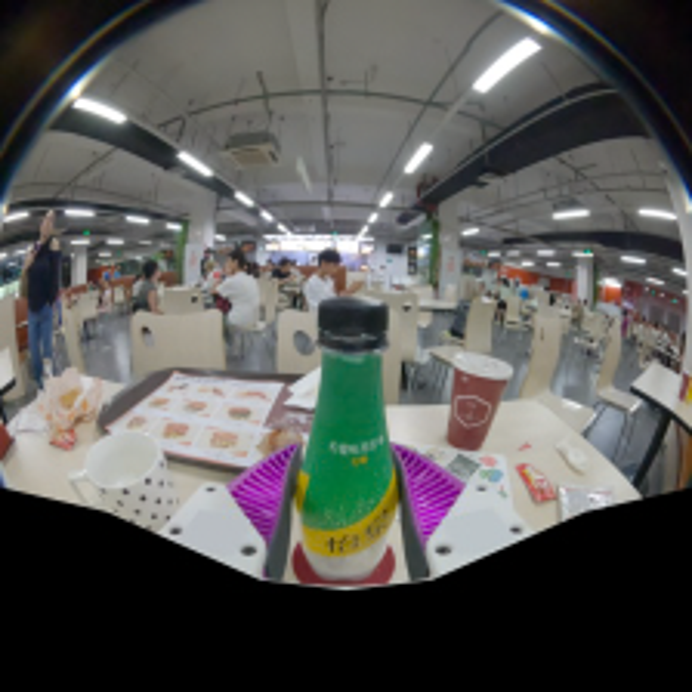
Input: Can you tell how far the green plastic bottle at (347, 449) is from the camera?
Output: Approximately 0.095 m.
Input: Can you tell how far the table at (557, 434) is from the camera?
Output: Approximately 0.342 m.
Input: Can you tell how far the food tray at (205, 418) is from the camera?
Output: Approximately 0.366 m.
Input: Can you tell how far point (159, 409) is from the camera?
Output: Approximately 0.369 m.
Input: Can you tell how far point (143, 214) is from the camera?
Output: Approximately 5.094 m.
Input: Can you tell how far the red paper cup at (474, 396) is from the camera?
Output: Approximately 0.309 m.
